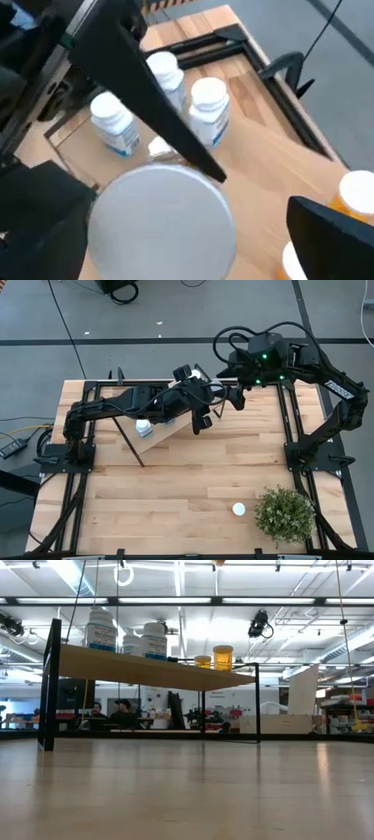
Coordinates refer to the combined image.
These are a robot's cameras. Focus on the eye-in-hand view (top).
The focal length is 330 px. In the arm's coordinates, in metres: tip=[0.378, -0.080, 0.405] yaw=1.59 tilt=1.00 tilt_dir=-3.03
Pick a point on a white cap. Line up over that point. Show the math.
White cap: pixel (158, 233)
Going straight down, the gripper lands at: (193, 207)
Error right in the image ≈ -0.011 m
Error up in the image ≈ -0.011 m
Image right, in the arm's axes = (cos(yaw), sin(yaw)) = (cos(1.59), sin(1.59)) = (-0.019, 1.000)
Image up, in the arm's axes = (-sin(yaw), cos(yaw)) = (-1.000, -0.019)
Move = error right × image right + error up × image up = -0.011 × (-0.019, 1.000) + (-0.011) × (-1.000, -0.019) = (0.011, -0.011) m
Goal = tip + move = (0.378, -0.080) + (0.011, -0.011) = (0.389, -0.091) m
Distance to move = √(0.011² + (-0.011)²) = 0.016 m
Lined up before moving (within 0.02 m)? 0.016 < 0.02, so yes
